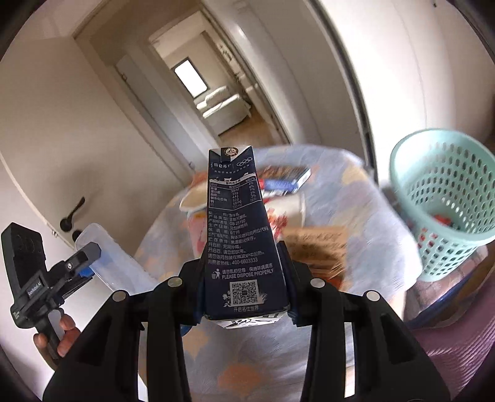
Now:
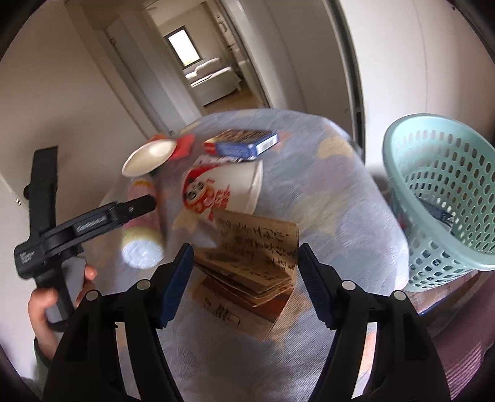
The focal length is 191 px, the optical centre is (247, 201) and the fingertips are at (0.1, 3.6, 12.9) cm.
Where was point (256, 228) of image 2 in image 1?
[318, 234]
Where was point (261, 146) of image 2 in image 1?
[301, 180]
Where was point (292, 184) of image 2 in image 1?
[328, 206]
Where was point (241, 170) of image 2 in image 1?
[291, 200]
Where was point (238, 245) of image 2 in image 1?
[304, 250]
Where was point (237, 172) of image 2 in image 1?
[288, 202]
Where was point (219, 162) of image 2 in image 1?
[271, 195]
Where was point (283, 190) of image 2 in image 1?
[322, 212]
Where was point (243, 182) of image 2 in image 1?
[294, 209]
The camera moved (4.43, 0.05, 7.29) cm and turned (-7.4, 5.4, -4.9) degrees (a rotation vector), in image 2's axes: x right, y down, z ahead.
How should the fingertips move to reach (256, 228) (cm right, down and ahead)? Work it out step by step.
In image 1: (318, 234)
Lens distortion: too large to triangulate
Depth by eye ≈ 11.5 cm
Right of the camera = (x - centre x) × depth / focal length = (256 - 247) × 11.5 / 191 = 0.5 cm
Down from the camera = (y - centre y) × depth / focal length = (228 - 201) × 11.5 / 191 = 1.6 cm
From the fingertips = (right, down, depth) - fingertips = (0.5, 1.6, 11.5) - (0.1, 3.6, 12.9) = (0.4, -2.0, -1.4) cm
Between the fingers? no
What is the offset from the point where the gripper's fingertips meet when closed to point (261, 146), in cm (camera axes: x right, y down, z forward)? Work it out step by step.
In image 1: (301, 180)
Lens distortion: small
With the camera's turn undone = (301, 180) rotated by (7.4, -5.4, 4.9) degrees = (286, 159)
Parallax in x = 286 - 261 = 25 px
Pixels from centre = 286 - 247 = 39 px
Depth = (focal length × move right - pixels from centre × move ahead) / parallax = (191 × 4.43 - 39 × 7.29) / 25 = (846.13 - 284.31) / 25 = 561.82 / 25 = 22.5 cm
Right of the camera = (x - centre x) × depth / focal length = (261 - 247) × 22.5 / 191 = 1.6 cm
Down from the camera = (y - centre y) × depth / focal length = (146 - 201) × 22.5 / 191 = -6.5 cm
From the fingertips = (right, down, depth) - fingertips = (1.6, -6.5, 22.5) - (0.1, 3.6, 12.9) = (1.5, -10.1, 9.6) cm
Between the fingers? no
